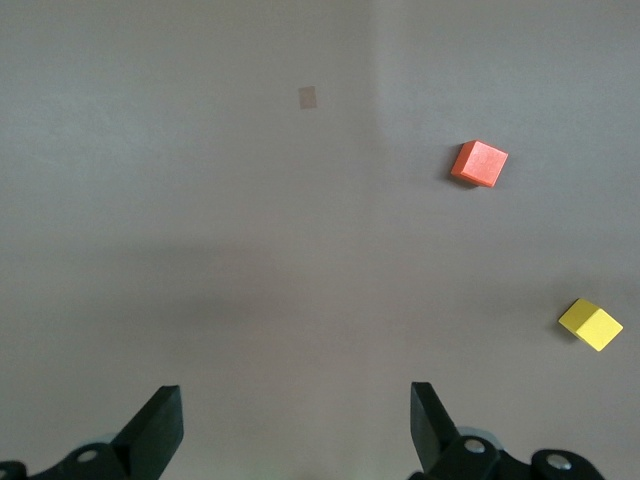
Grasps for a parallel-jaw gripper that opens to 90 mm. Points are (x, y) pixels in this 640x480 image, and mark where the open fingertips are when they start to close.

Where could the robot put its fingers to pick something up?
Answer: [[463, 193], [487, 135]]

